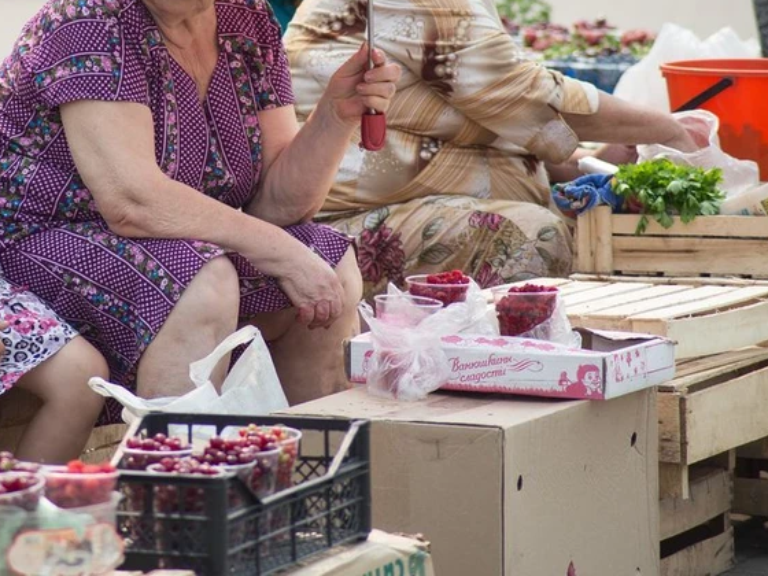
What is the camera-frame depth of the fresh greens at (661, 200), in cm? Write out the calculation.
Edges: (615, 196), (721, 171)
Physical size across the line of sight ≈ 23.2 cm
Apparent size = √((721 − 615)² + (196 − 171)²) = 109 px
Focal length ≈ 3660 px
Depth = focal length × physical size / apparent size = 3660 × 23.2 / 109 = 779.0 cm
